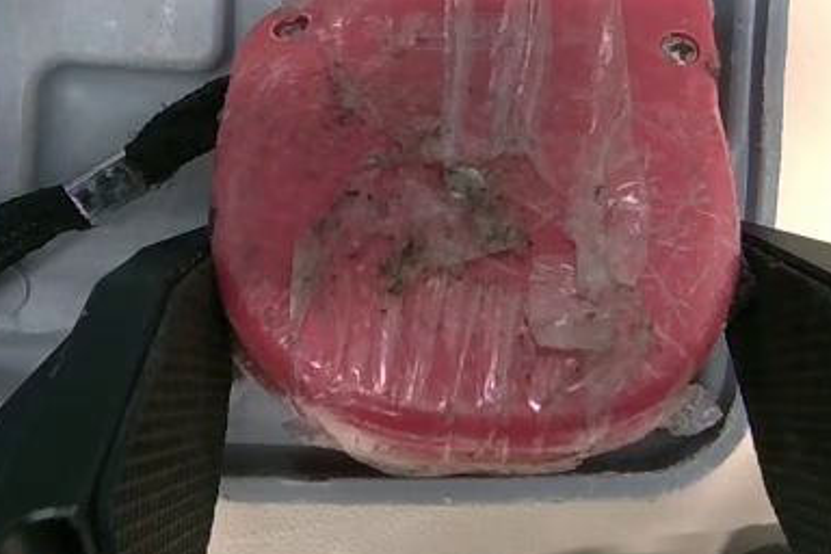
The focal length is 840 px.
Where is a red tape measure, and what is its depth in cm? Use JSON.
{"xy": [468, 234], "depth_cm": 8.5}
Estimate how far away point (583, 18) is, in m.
0.096
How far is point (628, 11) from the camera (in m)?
0.098
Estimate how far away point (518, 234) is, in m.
0.085
